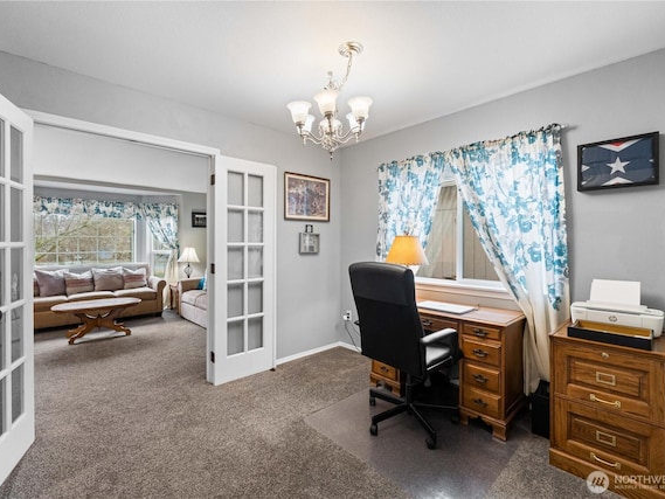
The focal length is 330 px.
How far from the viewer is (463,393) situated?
2.44 metres

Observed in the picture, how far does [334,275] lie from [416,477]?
96.5 inches

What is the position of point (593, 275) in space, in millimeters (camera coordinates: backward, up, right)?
(-2344, -175, 1775)

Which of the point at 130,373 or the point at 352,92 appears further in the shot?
the point at 130,373

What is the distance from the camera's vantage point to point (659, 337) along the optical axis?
1.94m

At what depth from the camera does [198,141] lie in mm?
2909

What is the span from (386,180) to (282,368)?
2249 mm

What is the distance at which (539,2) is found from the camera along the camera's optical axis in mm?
1682

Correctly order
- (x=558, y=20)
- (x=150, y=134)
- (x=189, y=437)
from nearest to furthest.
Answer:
(x=558, y=20)
(x=189, y=437)
(x=150, y=134)

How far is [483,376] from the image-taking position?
2339 millimetres

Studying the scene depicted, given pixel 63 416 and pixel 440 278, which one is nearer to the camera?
pixel 63 416

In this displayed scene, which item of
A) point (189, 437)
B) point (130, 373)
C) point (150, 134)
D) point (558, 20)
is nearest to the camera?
point (558, 20)

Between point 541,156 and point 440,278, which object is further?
point 440,278

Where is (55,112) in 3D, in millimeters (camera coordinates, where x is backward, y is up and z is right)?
(-2192, 931, -1887)

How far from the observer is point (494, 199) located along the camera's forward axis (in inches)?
108

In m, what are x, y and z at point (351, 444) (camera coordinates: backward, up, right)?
(-2.15, -1.26, 0.12)

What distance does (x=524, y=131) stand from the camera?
2629 mm

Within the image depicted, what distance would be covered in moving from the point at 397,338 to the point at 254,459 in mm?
1134

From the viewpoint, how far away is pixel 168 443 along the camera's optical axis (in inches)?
83.0

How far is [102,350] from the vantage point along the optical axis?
12.9ft

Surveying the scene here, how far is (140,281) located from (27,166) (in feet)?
14.2

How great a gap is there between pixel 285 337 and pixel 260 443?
4.91ft

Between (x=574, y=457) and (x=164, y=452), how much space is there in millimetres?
2406
